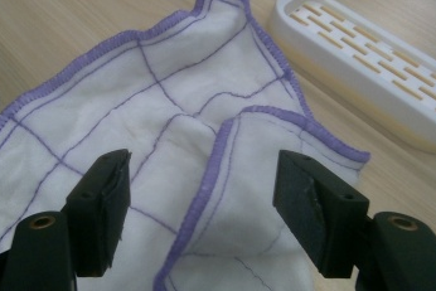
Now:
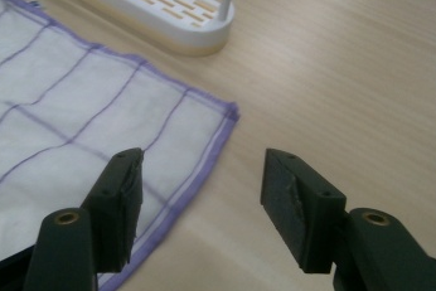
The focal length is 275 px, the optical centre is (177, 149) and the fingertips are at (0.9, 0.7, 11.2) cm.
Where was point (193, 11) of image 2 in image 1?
[433, 90]
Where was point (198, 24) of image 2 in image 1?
out of view
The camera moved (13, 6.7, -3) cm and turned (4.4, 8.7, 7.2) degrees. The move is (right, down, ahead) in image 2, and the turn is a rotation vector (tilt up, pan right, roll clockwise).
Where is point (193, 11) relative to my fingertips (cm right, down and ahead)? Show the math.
Same point in image 1: (433, 90)
Lens distortion: small
Corrected for the turn = (433, 90) rotated by (-4.4, -8.7, -7.2) degrees = (355, 92)
Disparity in x = 355 - 193 = 162 px
Pixels from centre = 355 - 177 = 178 px
Depth = (focal length * move right - pixels from centre * move ahead) / disparity = (275 * 13 - 178 * (-3)) / 162 = (3575 - (-534)) / 162 = 4109 / 162 = 25.4 cm
Right of the camera = (x - centre x) * depth / focal length = (193 - 177) * 25.4 / 275 = 1.5 cm
Down from the camera = (y - centre y) * depth / focal length = (11 - 149) * 25.4 / 275 = -12.7 cm
From the fingertips = (right, down, depth) - fingertips = (1.5, -12.7, 25.4) - (0.9, 0.7, 11.2) = (0.6, -13.4, 14.2) cm
Would the fingertips close on that exact spot? no
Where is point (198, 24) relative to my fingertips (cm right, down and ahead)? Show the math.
Same point in image 1: out of view, so can't triangulate
Estimated depth ~ 23.7 cm
Right of the camera ~ 1.9 cm
Down from the camera ~ -10.9 cm
From the fingertips = (right, down, depth) - fingertips = (1.9, -10.9, 23.7) - (0.9, 0.7, 11.2) = (1.0, -11.6, 12.5) cm
Would the fingertips close on that exact spot? no
